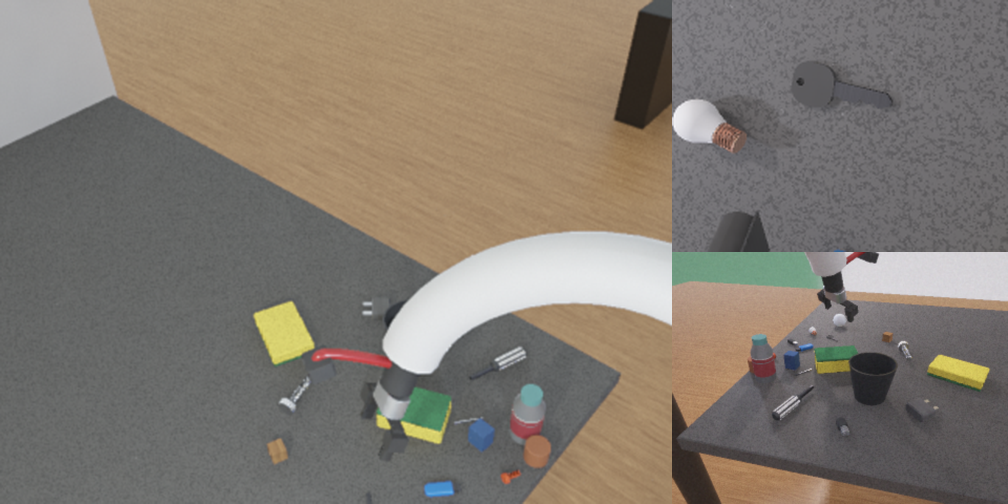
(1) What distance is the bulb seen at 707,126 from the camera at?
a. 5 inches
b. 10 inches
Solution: b.
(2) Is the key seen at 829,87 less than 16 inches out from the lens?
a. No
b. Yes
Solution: b.
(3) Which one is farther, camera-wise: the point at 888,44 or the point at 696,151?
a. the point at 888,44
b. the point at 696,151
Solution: b.
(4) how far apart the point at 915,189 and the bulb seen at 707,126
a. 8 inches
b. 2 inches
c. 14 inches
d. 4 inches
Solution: d.
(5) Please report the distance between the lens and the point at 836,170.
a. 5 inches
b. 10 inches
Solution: b.
